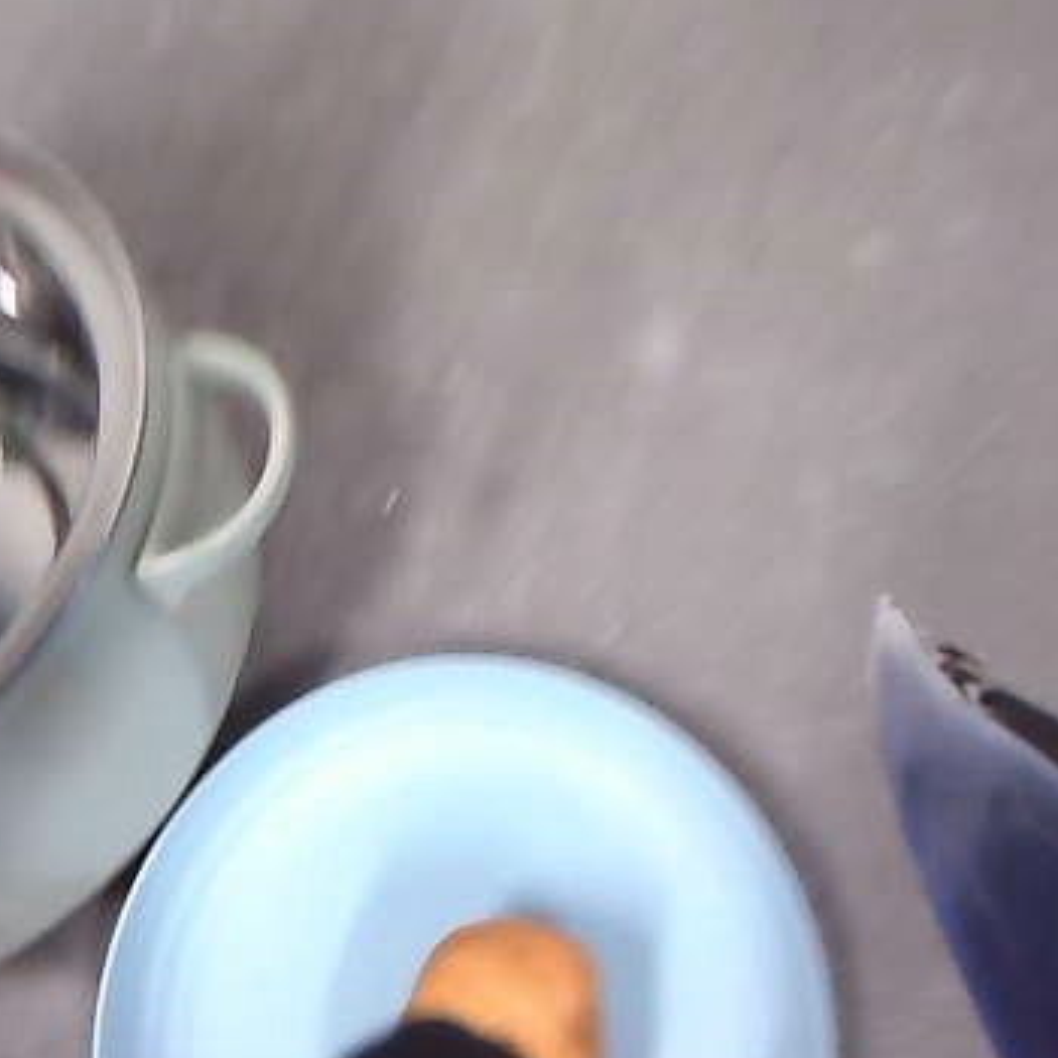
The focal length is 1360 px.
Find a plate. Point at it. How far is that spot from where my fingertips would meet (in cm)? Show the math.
Where the fingertips would meet: at (409, 669), depth: about 13.4 cm
Plate: at (442, 790), depth: about 41.9 cm
Ahead = object depth - fingertip depth = 41.9 - 13.4 = 28.5 cm
Right of the fingertips: about 1.0 cm
Down from the fingertips: about 9.2 cm
Distance = sqrt(ahead^2 + right^2 + down^2) = sqrt(28.5^2 + 1.0^2 + 9.2^2) = 30.0 cm
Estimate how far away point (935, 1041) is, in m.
0.373
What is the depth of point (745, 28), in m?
0.577
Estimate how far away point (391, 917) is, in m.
0.406
